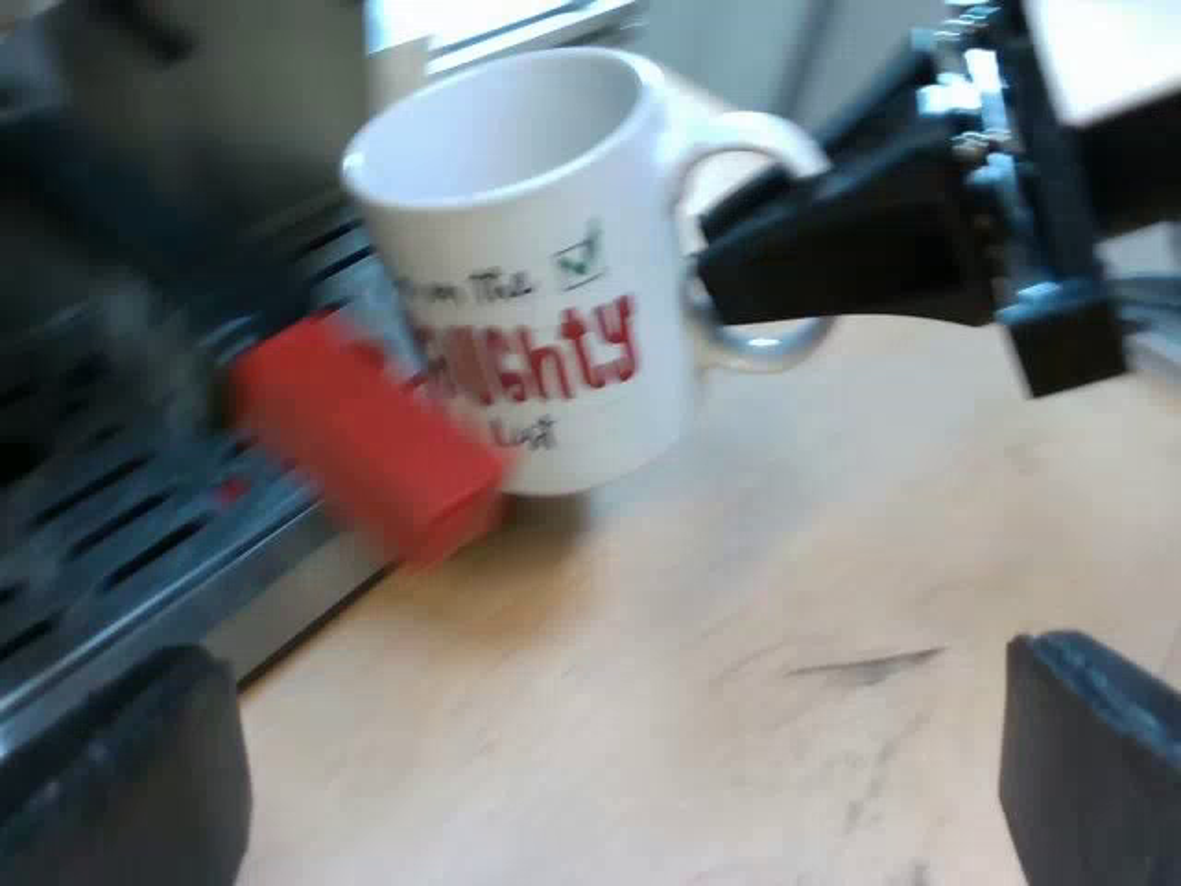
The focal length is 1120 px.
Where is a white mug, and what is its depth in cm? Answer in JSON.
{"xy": [523, 285], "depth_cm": 26.8}
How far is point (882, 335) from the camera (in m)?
0.570
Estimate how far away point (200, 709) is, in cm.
10.7
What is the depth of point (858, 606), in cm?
43.9
